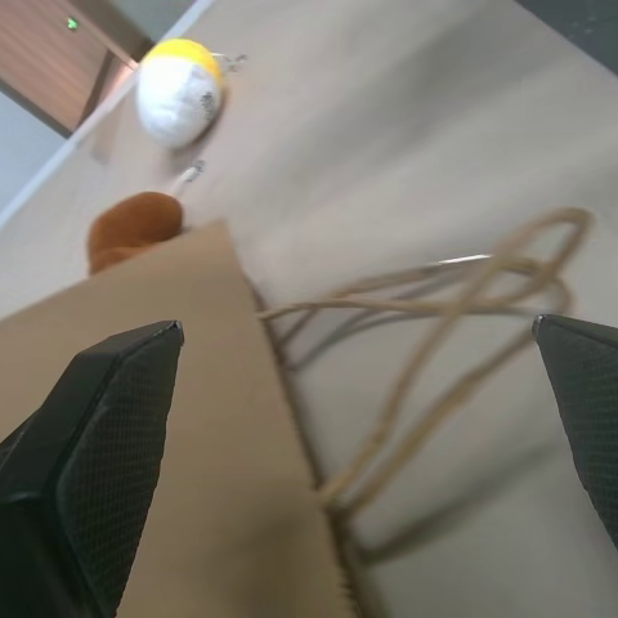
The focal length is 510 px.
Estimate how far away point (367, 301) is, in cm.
18.5
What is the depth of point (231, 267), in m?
0.196
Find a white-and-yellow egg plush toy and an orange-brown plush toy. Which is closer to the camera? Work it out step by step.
White-and-yellow egg plush toy: at (179, 97), depth ≈ 35.5 cm
Orange-brown plush toy: at (148, 218), depth ≈ 29.6 cm
Compare the depths: 29.6 < 35.5
Answer: orange-brown plush toy
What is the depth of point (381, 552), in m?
0.131
